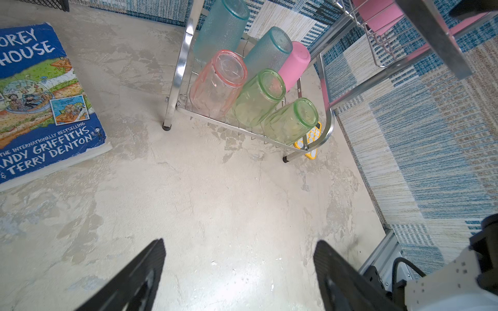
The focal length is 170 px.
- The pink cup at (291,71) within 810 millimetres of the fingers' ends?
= Yes
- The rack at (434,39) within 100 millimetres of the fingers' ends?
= No
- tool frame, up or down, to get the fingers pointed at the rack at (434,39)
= Up
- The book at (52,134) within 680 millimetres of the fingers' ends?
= Yes
